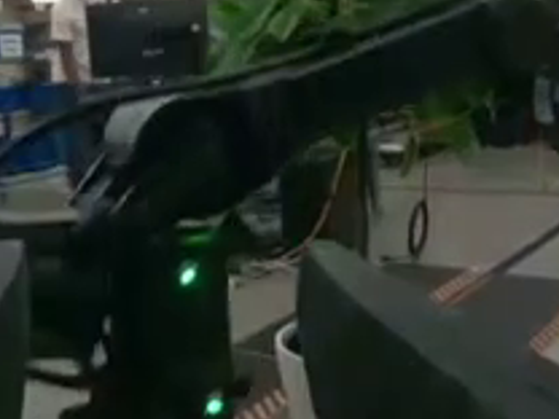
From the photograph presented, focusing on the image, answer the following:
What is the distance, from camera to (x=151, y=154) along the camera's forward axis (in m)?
0.38

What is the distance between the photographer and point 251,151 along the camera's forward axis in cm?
40.0

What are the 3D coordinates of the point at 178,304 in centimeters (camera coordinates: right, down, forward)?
(-4.6, 4.2, 39.1)

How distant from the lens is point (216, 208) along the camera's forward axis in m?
0.39

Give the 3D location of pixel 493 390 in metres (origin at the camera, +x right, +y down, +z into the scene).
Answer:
(0.016, 0.014, 0.074)

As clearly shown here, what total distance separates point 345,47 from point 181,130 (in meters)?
0.10

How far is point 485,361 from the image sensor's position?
3.13 inches

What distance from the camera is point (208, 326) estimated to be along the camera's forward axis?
1.328ft

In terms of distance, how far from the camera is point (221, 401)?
411 mm

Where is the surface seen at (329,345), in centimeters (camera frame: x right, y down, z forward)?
(0.5, 1.4, 9.8)

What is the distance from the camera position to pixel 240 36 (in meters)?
0.57

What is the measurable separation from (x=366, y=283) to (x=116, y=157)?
31.4cm

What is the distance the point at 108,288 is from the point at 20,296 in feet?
0.96

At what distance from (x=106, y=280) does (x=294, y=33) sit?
23.8 cm

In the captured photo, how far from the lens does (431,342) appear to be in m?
0.08

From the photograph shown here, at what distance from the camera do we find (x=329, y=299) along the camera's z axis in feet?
0.32
